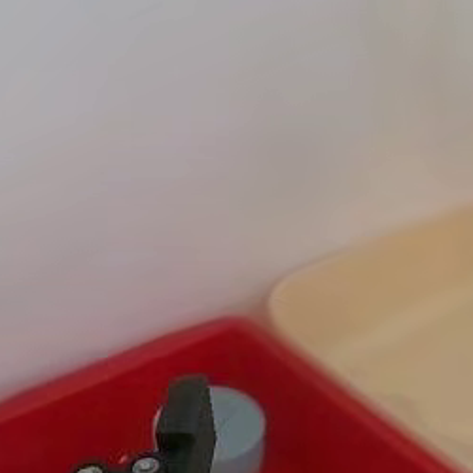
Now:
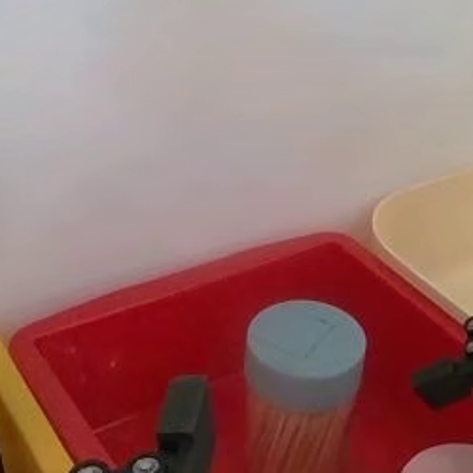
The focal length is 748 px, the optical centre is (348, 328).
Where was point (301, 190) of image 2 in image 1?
[200, 281]
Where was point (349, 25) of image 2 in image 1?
[232, 135]
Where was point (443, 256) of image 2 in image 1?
[341, 328]
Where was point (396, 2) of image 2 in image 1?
[275, 112]
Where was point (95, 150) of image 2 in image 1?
[1, 266]
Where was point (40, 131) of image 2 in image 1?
out of view
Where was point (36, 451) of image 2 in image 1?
out of view
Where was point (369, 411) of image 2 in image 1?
out of view
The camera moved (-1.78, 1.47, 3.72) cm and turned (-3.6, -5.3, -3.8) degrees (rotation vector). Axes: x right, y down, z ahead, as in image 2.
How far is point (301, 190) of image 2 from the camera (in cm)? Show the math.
Match in image 1: (200, 281)
Lens distortion: small
Without the rotation = (200, 281) rotated by (3.6, 5.3, 3.8) degrees = (275, 227)
Shift in y = 227 - 190 = 37 px
Pixels from centre = 227 - 328 = -101 px
Depth = (focal length * move down - pixels from centre * move ahead) / shift = (748 * 1.47 - (-101) * 3.72) / 37 = (1099.56 - (-375.72)) / 37 = 1475.28 / 37 = 39.9 cm
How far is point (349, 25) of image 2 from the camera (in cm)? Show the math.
Match in image 1: (232, 135)
Lens distortion: small
Without the rotation = (232, 135) rotated by (3.6, 5.3, 3.8) degrees = (315, 81)
Shift in y = 81 - 25 = 56 px
Pixels from centre = 81 - 328 = -247 px
Depth = (focal length * move down - pixels from centre * move ahead) / shift = (748 * 1.47 - (-247) * 3.72) / 56 = (1099.56 - (-918.84)) / 56 = 2018.4 / 56 = 36.0 cm
